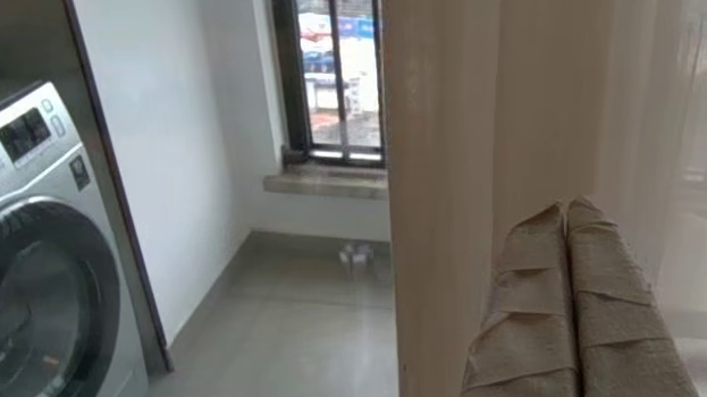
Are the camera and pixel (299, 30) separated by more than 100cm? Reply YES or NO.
YES
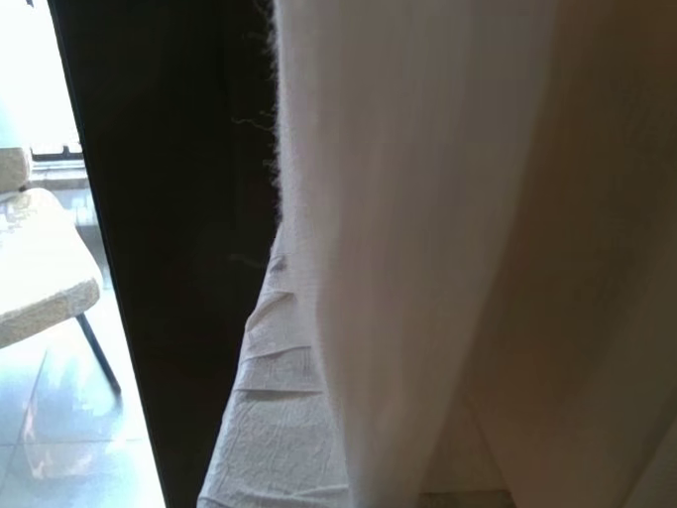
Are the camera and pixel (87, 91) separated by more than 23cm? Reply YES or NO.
YES
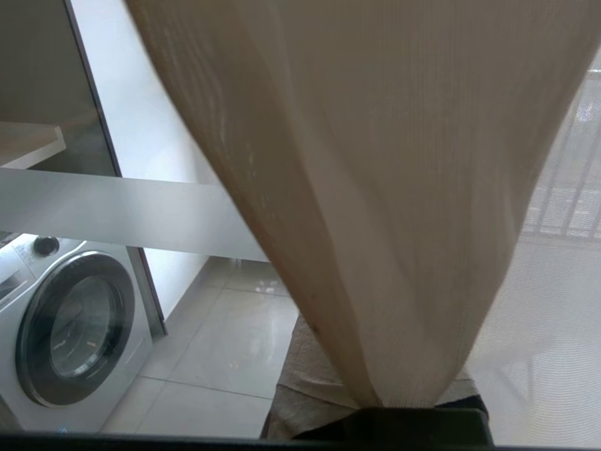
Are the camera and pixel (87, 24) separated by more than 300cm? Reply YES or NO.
NO
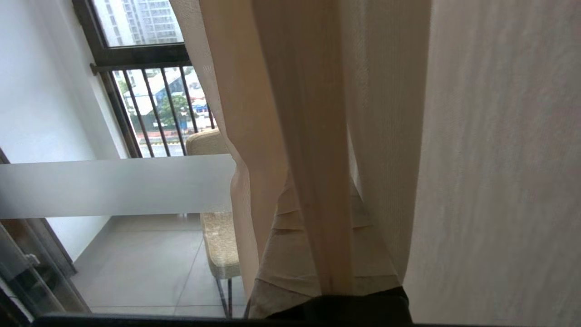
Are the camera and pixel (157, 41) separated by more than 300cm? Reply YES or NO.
NO
